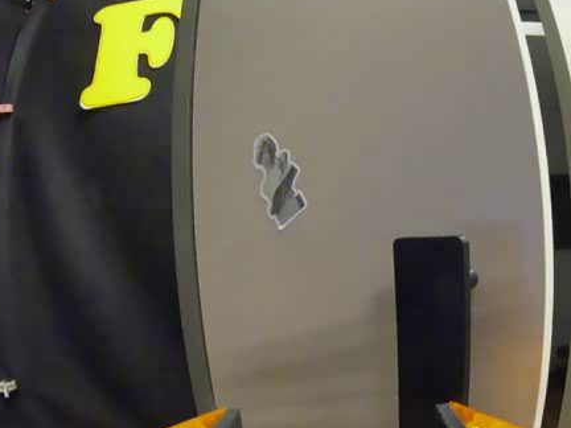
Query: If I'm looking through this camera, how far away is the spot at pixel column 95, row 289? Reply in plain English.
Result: The camera's distance to the spot at pixel column 95, row 289 comes out to 85.6 centimetres.
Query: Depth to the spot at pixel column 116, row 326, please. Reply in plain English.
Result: The spot at pixel column 116, row 326 sits 85.2 centimetres from the camera.
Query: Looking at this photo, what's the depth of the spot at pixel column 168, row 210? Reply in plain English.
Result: The estimated depth of the spot at pixel column 168, row 210 from the camera is 85.9 centimetres.
